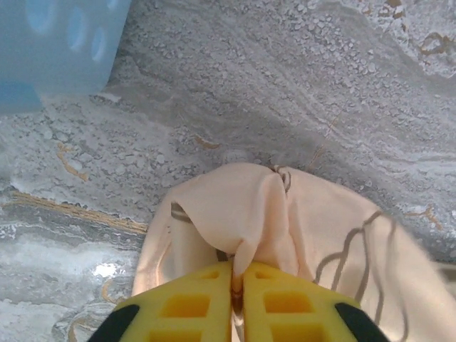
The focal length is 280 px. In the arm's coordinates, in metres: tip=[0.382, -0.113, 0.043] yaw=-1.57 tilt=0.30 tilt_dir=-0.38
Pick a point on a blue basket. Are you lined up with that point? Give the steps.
Blue basket: at (59, 44)
Going straight down, the gripper lands at: (228, 244)
Gap right in the image ≈ -0.040 m
Gap up in the image ≈ 0.067 m
Image right, in the arm's axes = (cos(yaw), sin(yaw)) = (cos(-1.57), sin(-1.57)) = (0.001, -1.000)
Image up, in the arm's axes = (-sin(yaw), cos(yaw)) = (1.000, 0.001)
Move = gap right × image right + gap up × image up = -0.040 × (0.001, -1.000) + 0.067 × (1.000, 0.001) = (0.067, 0.040) m
Target = tip + move = (0.382, -0.113) + (0.067, 0.040) = (0.449, -0.073) m
Length of the move = √(0.067² + 0.040²) = 0.078 m
Lined up (within 0.02 m)? 0.078 ≥ 0.02, so no
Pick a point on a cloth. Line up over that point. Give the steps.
Cloth: at (282, 217)
Going straight down, the gripper lands at: (228, 244)
Gap right in the image ≈ 0.017 m
Gap up in the image ≈ 0.017 m
Image right, in the arm's axes = (cos(yaw), sin(yaw)) = (cos(-1.57), sin(-1.57)) = (0.001, -1.000)
Image up, in the arm's axes = (-sin(yaw), cos(yaw)) = (1.000, 0.001)
Move = gap right × image right + gap up × image up = 0.017 × (0.001, -1.000) + 0.017 × (1.000, 0.001) = (0.017, -0.017) m
Target = tip + move = (0.382, -0.113) + (0.017, -0.017) = (0.399, -0.130) m
Length of the move = √(0.017² + (-0.017)²) = 0.024 m
Lined up already (within 0.02 m)? 0.024 ≥ 0.02, so no
